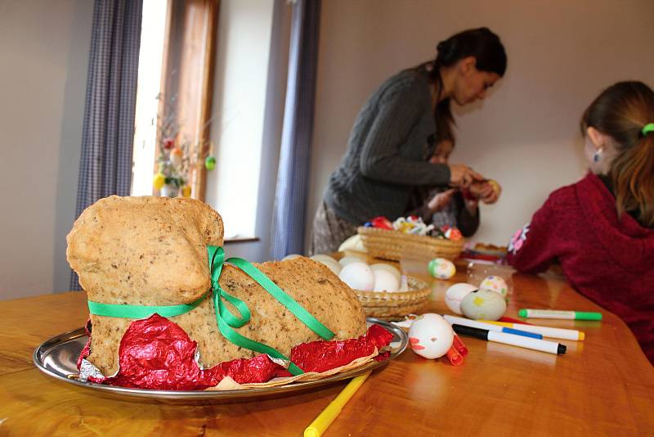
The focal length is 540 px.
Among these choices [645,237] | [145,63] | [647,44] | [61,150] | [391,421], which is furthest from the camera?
[647,44]

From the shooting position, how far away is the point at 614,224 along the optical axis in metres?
1.48

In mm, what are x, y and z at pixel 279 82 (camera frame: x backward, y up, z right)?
(-3752, 954, -330)

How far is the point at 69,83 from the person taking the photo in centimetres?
217

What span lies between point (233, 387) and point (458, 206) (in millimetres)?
2395

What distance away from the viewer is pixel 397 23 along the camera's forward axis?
407 centimetres

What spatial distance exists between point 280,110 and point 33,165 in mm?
2000

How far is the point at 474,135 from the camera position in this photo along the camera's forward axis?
154 inches

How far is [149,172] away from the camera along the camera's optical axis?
2.93 m

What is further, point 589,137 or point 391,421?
point 589,137

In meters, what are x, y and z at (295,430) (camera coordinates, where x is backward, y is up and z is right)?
(-0.38, -0.15, -0.02)

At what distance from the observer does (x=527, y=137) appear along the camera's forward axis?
3777mm

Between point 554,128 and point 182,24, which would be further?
point 554,128

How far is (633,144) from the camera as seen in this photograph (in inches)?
60.4

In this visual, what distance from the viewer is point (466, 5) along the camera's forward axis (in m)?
3.89

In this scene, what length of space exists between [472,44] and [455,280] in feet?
3.54

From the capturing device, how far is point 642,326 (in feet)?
4.72

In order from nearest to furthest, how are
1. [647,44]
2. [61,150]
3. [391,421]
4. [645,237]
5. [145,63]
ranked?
1. [391,421]
2. [645,237]
3. [61,150]
4. [145,63]
5. [647,44]

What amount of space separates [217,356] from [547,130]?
3.77 meters

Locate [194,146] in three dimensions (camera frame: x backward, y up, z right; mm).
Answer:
(-3234, 432, -798)

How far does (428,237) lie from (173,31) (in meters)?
2.28

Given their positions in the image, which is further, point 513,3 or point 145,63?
point 513,3

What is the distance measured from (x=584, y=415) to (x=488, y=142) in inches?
142
